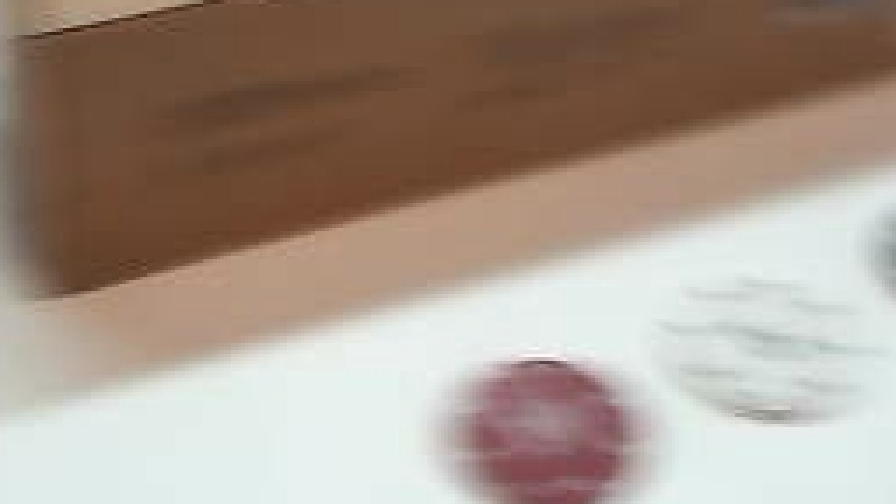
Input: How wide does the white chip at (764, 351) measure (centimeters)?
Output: 4.3 cm
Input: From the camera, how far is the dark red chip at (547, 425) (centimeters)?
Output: 31.8 cm
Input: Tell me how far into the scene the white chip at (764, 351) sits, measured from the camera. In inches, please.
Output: 13.2 in
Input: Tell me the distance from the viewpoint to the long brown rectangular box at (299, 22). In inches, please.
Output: 12.7 in
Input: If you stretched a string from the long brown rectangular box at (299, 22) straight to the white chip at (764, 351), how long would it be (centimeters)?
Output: 12.0 cm
